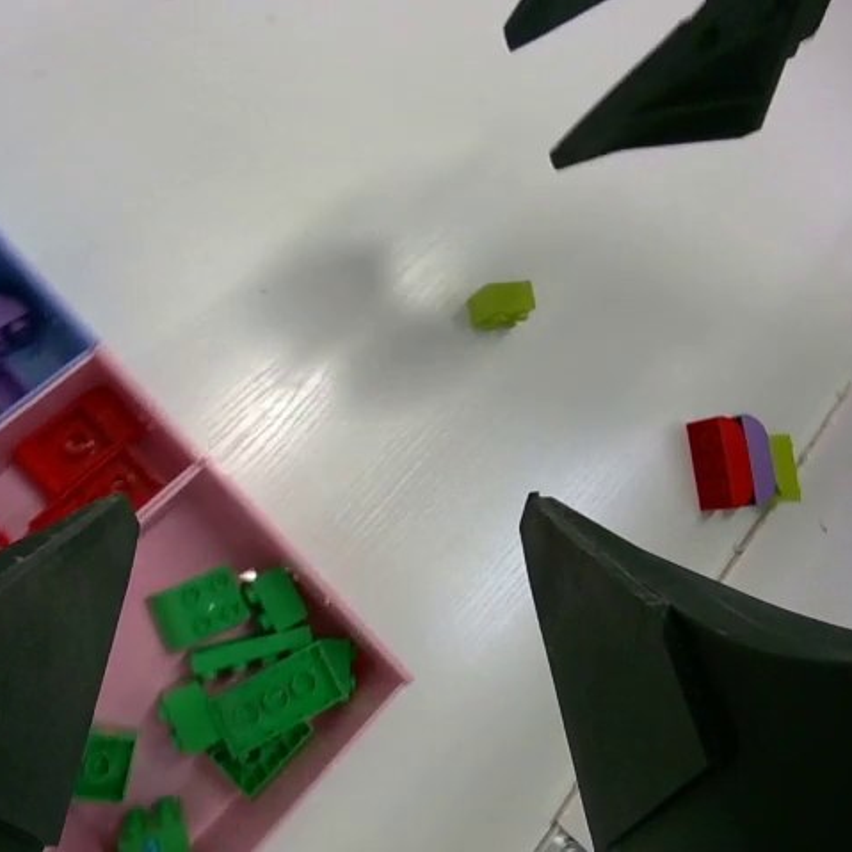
- Relative to the gripper, is the purple brick seen at (x=755, y=433) on the right or the left in this photo?
- Right.
- hey, in this photo is the purple brick seen at (x=755, y=433) on the left or right side of the yellow-green lego seen at (x=498, y=305)?
- Right.
- In the picture, would the yellow-green lego seen at (x=498, y=305) be moved right or left to get to the pink tray seen at (x=198, y=527)?
- Left.
- If the robot picked up the yellow-green lego seen at (x=498, y=305) and carried it over to the pink tray seen at (x=198, y=527), would it move up or down in the image?
- Down.
- Considering only the image's vertical axis, to reach the purple brick seen at (x=755, y=433), which way does the yellow-green lego seen at (x=498, y=305) need to move?
- Down.
